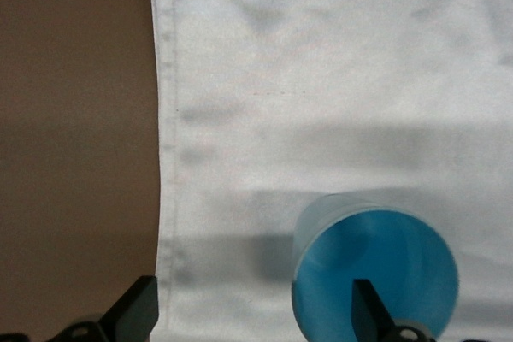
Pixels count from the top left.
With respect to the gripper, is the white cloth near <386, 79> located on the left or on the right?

Right

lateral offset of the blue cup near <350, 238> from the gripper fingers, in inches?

Right: 2.4 in

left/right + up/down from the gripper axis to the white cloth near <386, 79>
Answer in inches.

Right: 3.3 in, up: 4.6 in

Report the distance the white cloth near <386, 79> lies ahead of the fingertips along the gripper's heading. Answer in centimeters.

6.4 cm

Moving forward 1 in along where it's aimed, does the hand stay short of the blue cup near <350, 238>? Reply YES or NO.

YES

